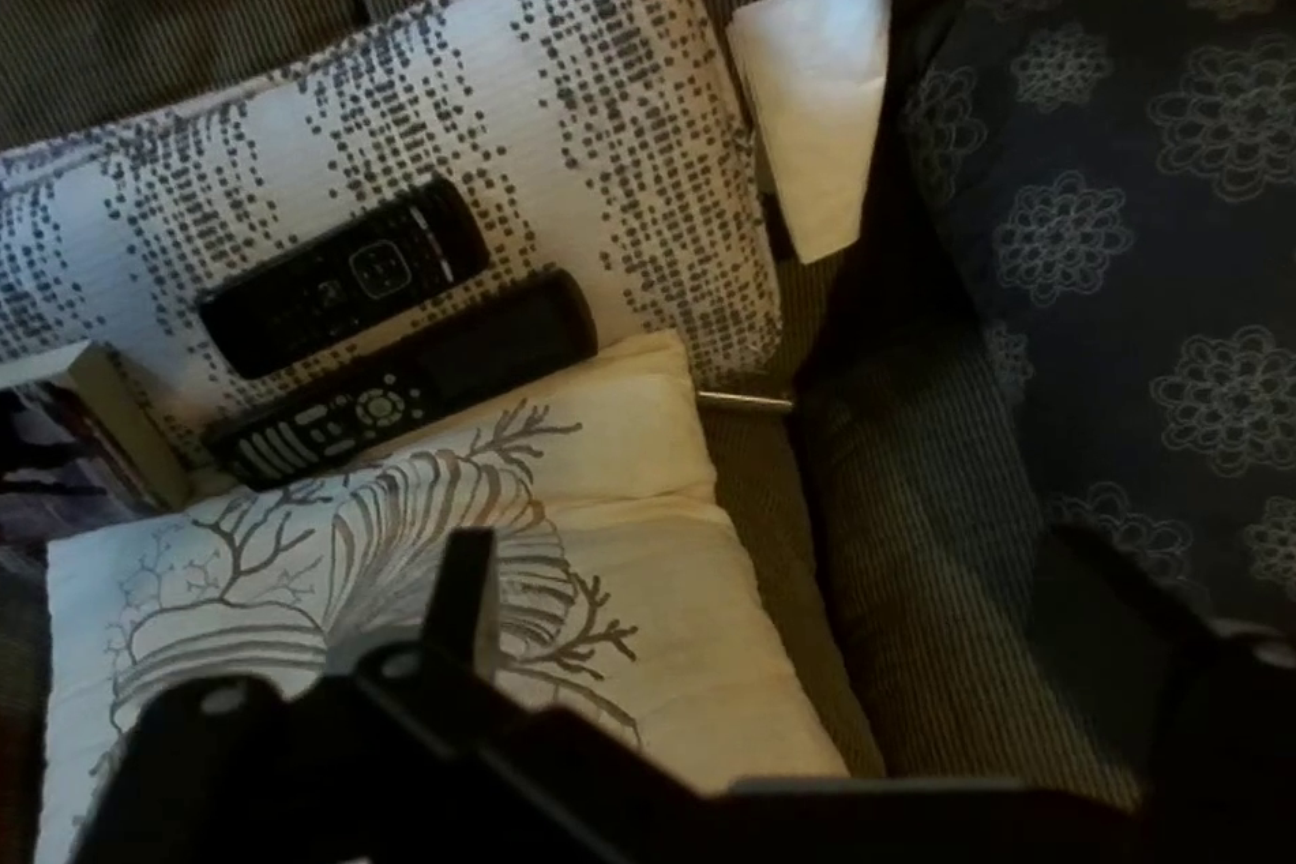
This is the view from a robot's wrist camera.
Which direction would be a mistaken instruction for sliding from the black remote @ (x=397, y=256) over to the book in this image, left or right?
=> Right.
If the book's image x-coordinate (increasing rightward) were mistakenly reported using the black remote's, would the value be too small or too large?
=> Too large.
